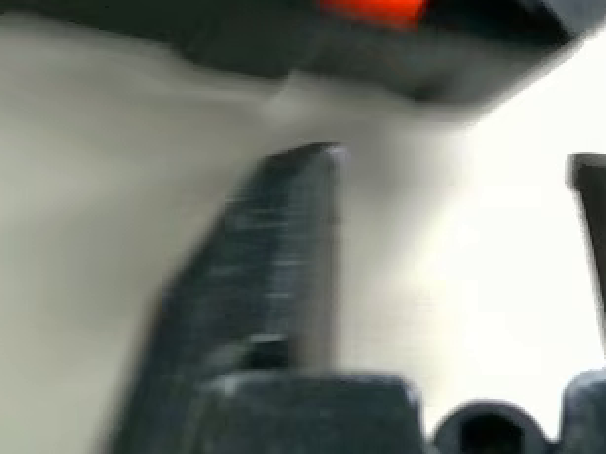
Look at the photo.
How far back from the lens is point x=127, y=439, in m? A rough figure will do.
0.07 meters.
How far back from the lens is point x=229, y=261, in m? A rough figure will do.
0.08 meters.
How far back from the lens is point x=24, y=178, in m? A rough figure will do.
0.11 meters.
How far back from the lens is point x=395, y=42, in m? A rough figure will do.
0.13 meters.
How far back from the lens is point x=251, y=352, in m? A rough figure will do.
0.07 meters.
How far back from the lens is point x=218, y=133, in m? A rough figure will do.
0.13 meters.
